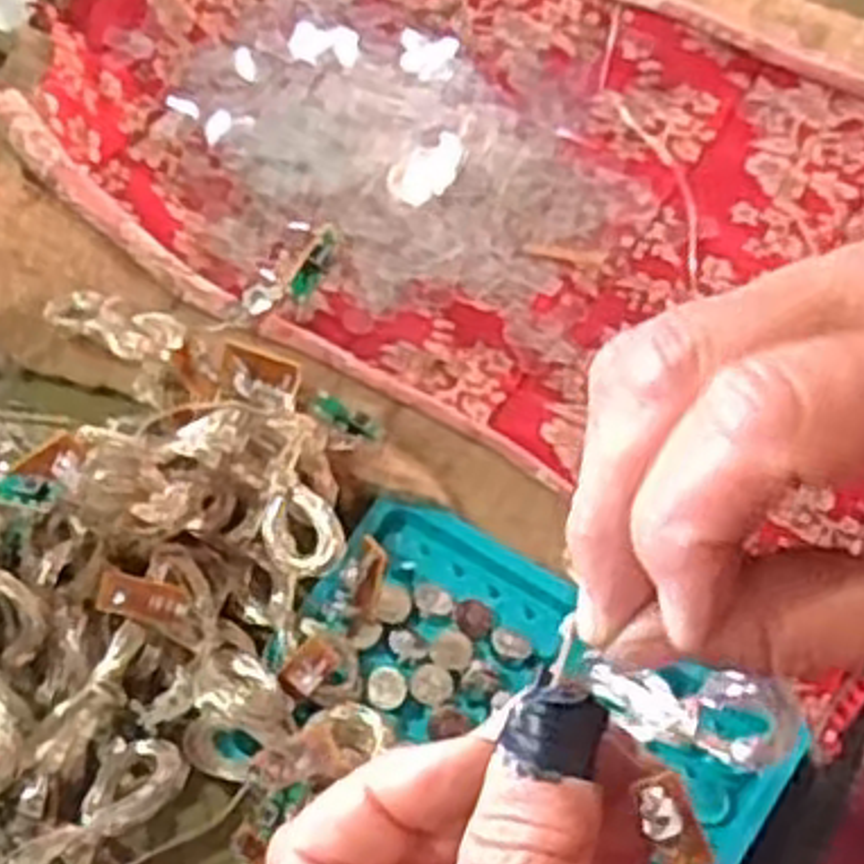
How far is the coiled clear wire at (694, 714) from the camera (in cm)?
27.7
